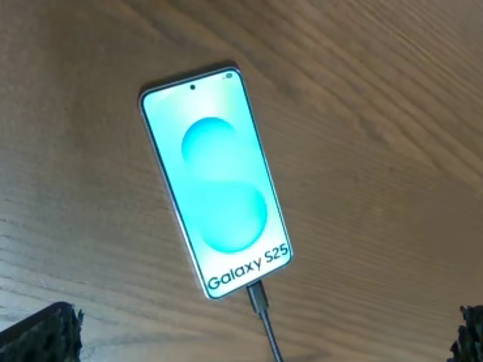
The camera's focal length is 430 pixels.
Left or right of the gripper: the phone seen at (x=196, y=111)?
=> left
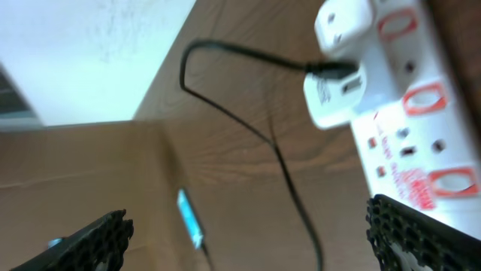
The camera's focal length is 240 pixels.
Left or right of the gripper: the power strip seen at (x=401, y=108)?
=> right
